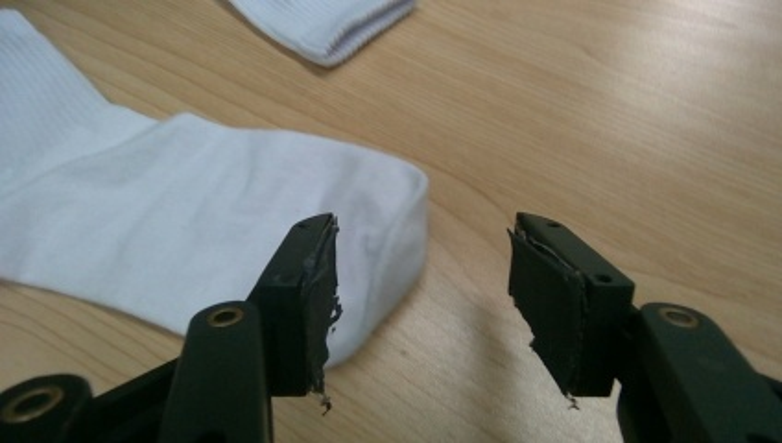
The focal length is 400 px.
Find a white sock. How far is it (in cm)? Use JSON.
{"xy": [154, 207], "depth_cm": 14.9}
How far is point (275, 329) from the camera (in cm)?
7.0
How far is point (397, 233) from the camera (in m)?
0.13
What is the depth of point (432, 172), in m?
0.16
